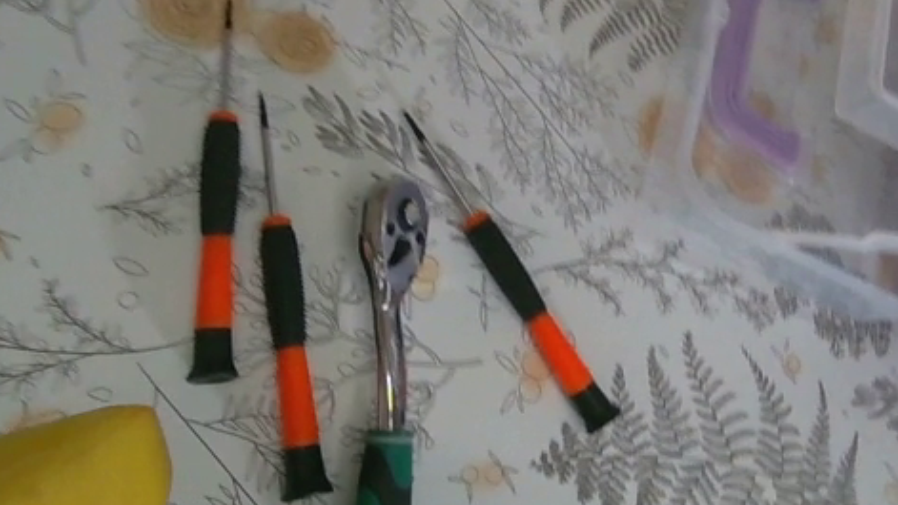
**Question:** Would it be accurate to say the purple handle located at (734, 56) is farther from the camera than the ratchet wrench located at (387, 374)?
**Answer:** yes

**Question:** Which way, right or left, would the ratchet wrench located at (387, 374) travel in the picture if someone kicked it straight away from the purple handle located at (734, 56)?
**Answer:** left

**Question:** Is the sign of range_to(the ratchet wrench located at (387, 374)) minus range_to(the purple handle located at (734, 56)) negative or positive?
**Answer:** negative

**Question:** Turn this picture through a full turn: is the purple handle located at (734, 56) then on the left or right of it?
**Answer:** right

